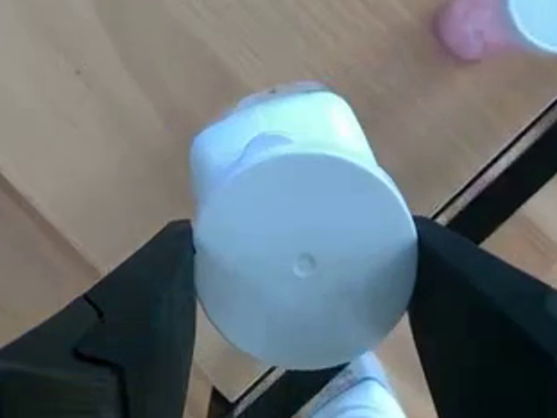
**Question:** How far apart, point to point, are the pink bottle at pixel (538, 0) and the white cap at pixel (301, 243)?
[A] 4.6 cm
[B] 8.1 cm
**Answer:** [B]

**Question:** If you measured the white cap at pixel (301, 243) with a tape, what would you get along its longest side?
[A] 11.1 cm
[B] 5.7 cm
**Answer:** [B]

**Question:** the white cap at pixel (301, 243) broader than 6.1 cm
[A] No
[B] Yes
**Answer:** [A]

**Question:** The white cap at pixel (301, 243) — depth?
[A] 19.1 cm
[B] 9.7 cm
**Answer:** [B]

